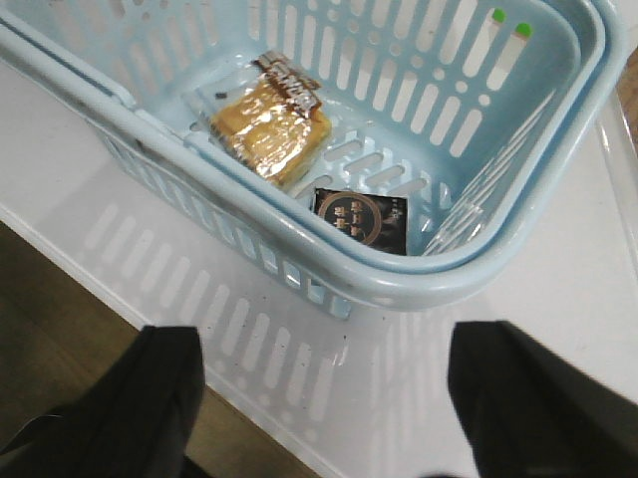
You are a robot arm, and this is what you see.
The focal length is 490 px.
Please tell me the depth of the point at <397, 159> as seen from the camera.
42.7 centimeters.
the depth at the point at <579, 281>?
39.8 centimeters.
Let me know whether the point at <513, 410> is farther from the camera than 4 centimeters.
Yes.
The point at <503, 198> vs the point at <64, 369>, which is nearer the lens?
The point at <503, 198>.
